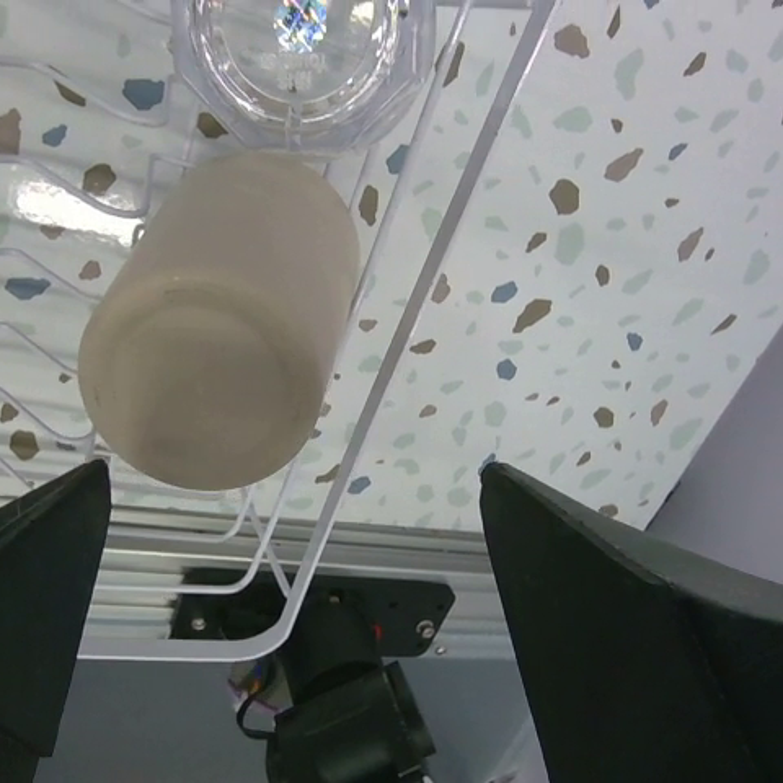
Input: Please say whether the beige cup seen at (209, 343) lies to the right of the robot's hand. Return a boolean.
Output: false
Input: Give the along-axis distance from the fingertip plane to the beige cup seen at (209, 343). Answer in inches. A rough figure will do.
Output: 1 in
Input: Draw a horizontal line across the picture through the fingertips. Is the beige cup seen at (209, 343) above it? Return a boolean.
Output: true
